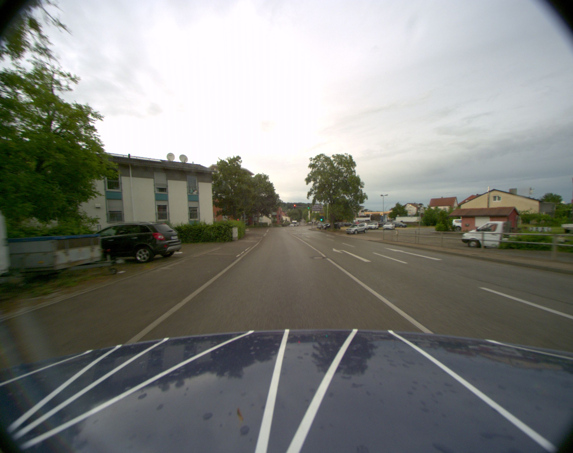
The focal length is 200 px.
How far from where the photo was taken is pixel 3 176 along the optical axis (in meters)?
8.95

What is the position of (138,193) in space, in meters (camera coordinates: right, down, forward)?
(-14.33, -3.35, 19.30)

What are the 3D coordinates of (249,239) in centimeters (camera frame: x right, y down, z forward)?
(-390, 114, 2066)

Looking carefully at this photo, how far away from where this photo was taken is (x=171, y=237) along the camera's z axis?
883 cm

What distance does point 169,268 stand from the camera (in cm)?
761

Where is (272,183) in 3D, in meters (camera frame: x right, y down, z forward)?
(-4.47, -12.94, 57.48)

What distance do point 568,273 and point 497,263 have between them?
1697mm

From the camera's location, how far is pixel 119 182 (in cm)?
1852

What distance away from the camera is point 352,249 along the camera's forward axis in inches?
521

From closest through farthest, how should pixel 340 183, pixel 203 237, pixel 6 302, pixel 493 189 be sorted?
pixel 6 302 → pixel 203 237 → pixel 340 183 → pixel 493 189

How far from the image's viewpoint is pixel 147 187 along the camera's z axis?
19.7 metres

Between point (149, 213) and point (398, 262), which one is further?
point (149, 213)

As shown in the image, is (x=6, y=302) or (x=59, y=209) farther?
(x=59, y=209)

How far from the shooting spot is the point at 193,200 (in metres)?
22.2

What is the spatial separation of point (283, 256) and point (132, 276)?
250 inches

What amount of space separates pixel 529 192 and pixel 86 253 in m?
74.1

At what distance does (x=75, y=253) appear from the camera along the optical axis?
19.6ft

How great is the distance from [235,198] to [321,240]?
14306mm

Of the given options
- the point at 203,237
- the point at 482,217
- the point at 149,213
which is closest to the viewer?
the point at 203,237

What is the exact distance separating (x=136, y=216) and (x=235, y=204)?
38.5 feet

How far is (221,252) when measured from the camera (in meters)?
12.0

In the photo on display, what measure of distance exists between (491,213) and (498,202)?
98.5 feet

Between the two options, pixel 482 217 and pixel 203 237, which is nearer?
pixel 203 237
